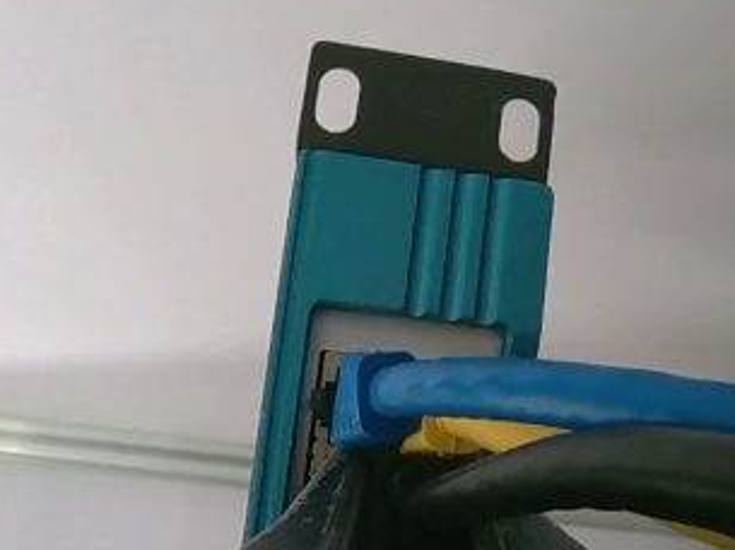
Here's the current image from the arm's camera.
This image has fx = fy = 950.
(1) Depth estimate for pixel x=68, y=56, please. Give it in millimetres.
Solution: approximately 418 millimetres
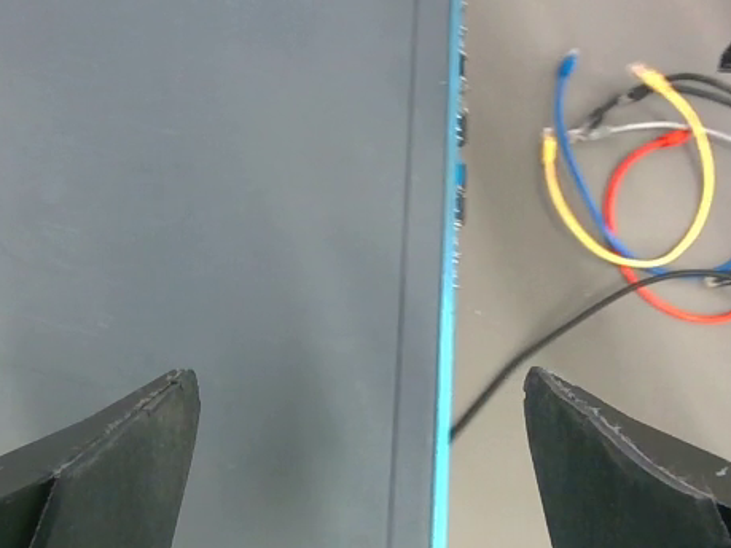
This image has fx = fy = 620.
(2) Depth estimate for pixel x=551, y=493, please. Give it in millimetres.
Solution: approximately 125 millimetres
